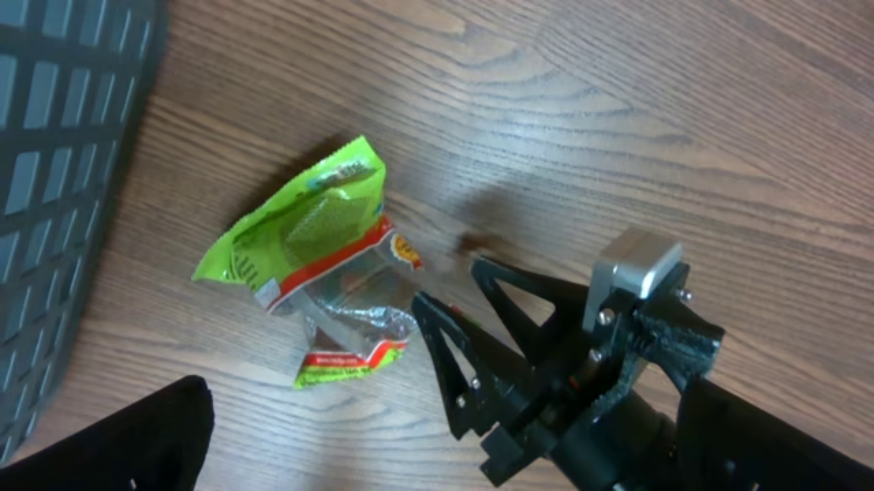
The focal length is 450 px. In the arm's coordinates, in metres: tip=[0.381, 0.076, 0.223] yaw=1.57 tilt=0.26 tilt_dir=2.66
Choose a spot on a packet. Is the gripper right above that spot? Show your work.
Packet: pixel (317, 253)
Where the gripper would land: (399, 221)
Offset right in the image: about -0.052 m
Offset up in the image: about -0.011 m
Image right, in the arm's axes = (cos(yaw), sin(yaw)) = (cos(1.57), sin(1.57)) = (0.001, 1.000)
Image up, in the arm's axes = (-sin(yaw), cos(yaw)) = (-1.000, 0.001)
Move = offset right * image right + offset up * image up = -0.052 * (0.001, 1.000) + (-0.011) * (-1.000, 0.001) = (0.011, -0.052) m
New position = tip + move = (0.381, 0.076) + (0.011, -0.052) = (0.392, 0.024) m
Length of the move = sqrt(0.011^2 + (-0.052)^2) = 0.053 m
Lined up (within 0.02 m)? 0.053 >= 0.02, so no
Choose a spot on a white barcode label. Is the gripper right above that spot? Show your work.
White barcode label: pixel (268, 292)
Where the gripper would land: (399, 221)
Offset right in the image: about -0.080 m
Offset up in the image: about -0.033 m
Image right, in the arm's axes = (cos(yaw), sin(yaw)) = (cos(1.57), sin(1.57)) = (0.001, 1.000)
Image up, in the arm's axes = (-sin(yaw), cos(yaw)) = (-1.000, 0.001)
Move = offset right * image right + offset up * image up = -0.080 * (0.001, 1.000) + (-0.033) * (-1.000, 0.001) = (0.033, -0.080) m
New position = tip + move = (0.381, 0.076) + (0.033, -0.080) = (0.414, -0.004) m
Length of the move = sqrt(0.033^2 + (-0.080)^2) = 0.087 m
Lined up (within 0.02 m)? 0.087 >= 0.02, so no
